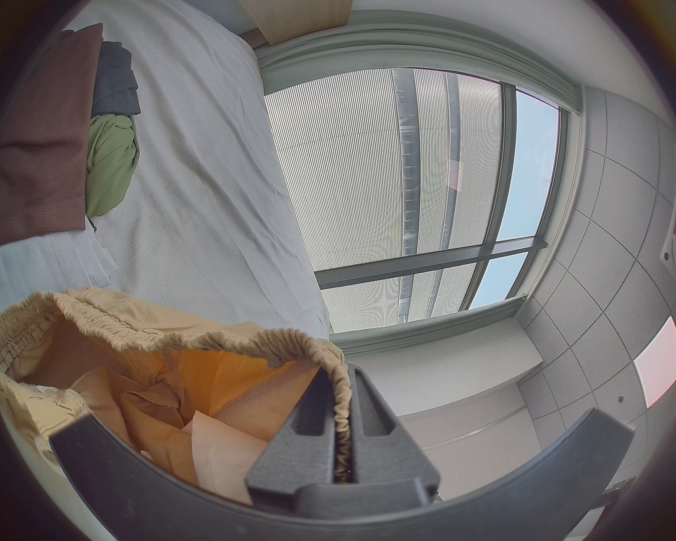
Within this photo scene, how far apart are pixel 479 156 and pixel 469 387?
2.241 m

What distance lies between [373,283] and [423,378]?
1.303 m

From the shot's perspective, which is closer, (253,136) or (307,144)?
(253,136)

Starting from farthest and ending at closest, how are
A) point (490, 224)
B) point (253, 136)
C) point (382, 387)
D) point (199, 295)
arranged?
point (382, 387) > point (490, 224) > point (253, 136) > point (199, 295)

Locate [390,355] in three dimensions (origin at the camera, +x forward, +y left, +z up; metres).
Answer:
(2.023, -0.623, -1.013)

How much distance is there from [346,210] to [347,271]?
515 mm

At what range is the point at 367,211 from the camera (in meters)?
1.253

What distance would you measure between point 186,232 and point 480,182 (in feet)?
5.743

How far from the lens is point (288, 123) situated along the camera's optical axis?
0.852 meters

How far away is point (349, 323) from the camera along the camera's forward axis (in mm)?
1811

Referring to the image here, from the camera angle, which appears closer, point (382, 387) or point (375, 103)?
point (375, 103)

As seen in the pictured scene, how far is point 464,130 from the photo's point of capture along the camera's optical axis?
89.1cm

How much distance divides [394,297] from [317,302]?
760 millimetres

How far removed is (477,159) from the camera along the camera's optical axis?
39.82 inches

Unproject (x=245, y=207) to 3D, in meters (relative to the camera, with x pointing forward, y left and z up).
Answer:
(0.482, 0.271, 0.185)

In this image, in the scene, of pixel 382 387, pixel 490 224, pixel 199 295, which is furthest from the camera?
pixel 382 387

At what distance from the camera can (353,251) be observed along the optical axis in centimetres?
146.3

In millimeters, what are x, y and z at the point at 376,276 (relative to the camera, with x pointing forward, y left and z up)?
(1459, -310, -49)

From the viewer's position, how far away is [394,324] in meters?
1.886

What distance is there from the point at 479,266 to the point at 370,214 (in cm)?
131.3

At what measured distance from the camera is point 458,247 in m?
1.499

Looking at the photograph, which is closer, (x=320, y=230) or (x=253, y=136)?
(x=253, y=136)

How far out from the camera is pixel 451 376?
5.500 ft
